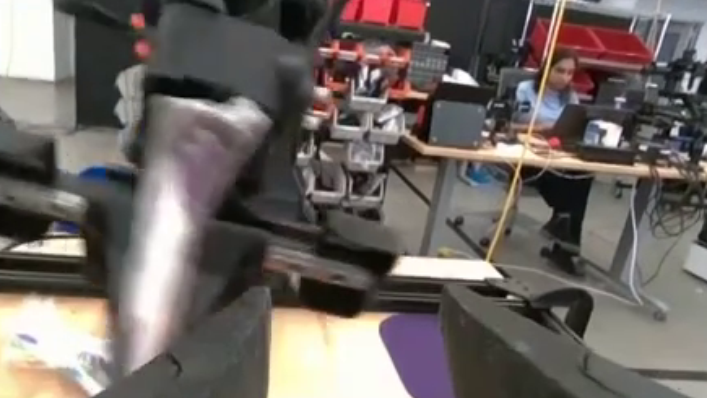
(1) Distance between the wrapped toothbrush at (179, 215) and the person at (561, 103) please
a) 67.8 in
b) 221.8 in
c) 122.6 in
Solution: c)
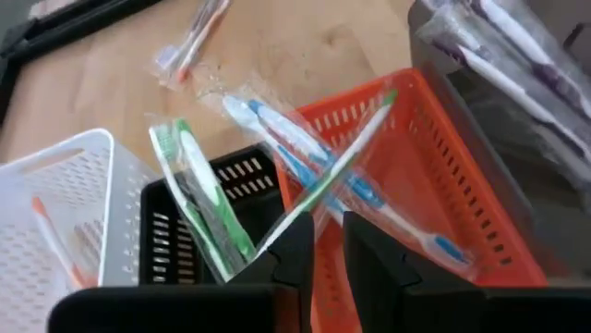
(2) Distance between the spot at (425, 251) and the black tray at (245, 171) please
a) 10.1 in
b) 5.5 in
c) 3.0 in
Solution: b)
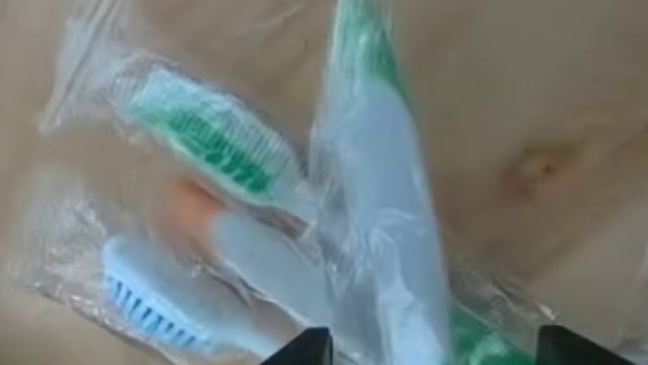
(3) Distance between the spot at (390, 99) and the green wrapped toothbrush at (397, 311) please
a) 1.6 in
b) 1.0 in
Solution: a)
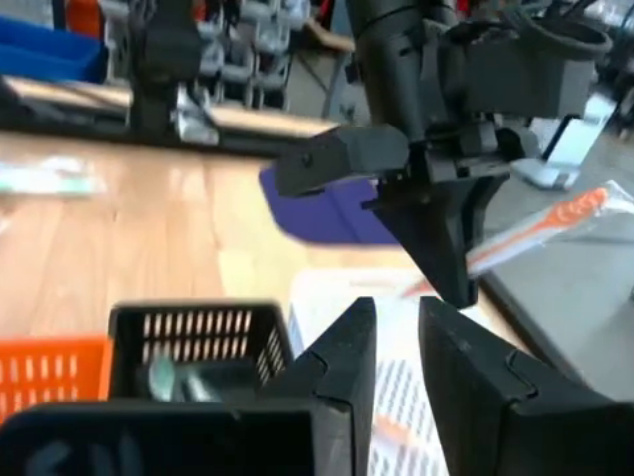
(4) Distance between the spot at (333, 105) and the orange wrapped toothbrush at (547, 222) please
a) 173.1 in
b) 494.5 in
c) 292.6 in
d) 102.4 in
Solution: d)
